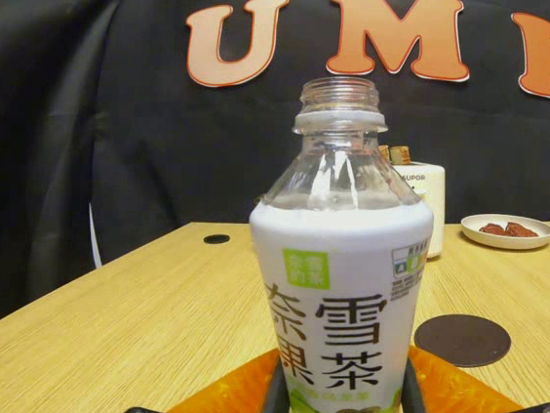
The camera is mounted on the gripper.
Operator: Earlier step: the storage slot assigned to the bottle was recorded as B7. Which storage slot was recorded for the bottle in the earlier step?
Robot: Slot B7
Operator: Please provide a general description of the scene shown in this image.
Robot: A clear, capless plastic bottle with a white label bearing Chinese characters stands in the foreground, with orange gripper parts visible at its base. Behind it is a light wood-grain table with dark round discs, a cream container and a shallow dish holding brown items. A black fabric backdrop with large orange letters hangs beyond the table.
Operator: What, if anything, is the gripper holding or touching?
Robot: The gripper appears to be holding a plastic bottle with a white label.
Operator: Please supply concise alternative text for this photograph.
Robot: Open labelled bottle before a wood-grain table
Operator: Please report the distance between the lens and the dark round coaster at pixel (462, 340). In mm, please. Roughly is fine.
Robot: 210 millimeters.
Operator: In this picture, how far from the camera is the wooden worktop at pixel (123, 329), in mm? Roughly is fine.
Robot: 280 millimeters.
